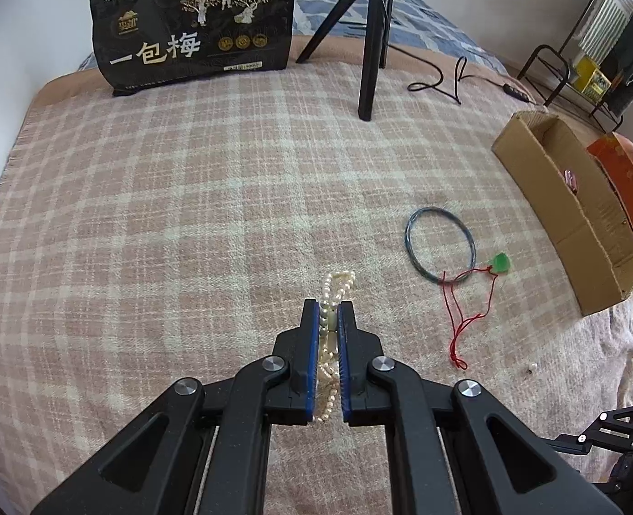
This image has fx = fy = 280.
Is the green pendant at (499, 263) farther from the camera than the pink-and-cream plaid blanket at (150, 223), or is it the other way around? Answer in a sentence.
The green pendant, it's more distant.

From where this photo was taken, how far away is the tripod at (369, 37)? Give it in cm. Roughly is fine. Answer in a sentence.
It's about 22 cm away.

If I'm looking through this camera, how far away is the black bag at (197, 27)? Give it in cm. Roughly is fine. Answer in a sentence.
That's 20 cm.

What's farther from the viewpoint: the surface at (488, 38) or the open cardboard box at (566, 218)? Answer in a sentence.
It's the surface at (488, 38).

Is the surface at (443, 297) at less than 10 cm from the camera? Reply YES or NO.
NO

Measure the straight-line distance from the pink-and-cream plaid blanket at (150, 223) to the surface at (124, 81). Give it in cm. Roughly is fine. Tell me briefly.
roughly 21 cm

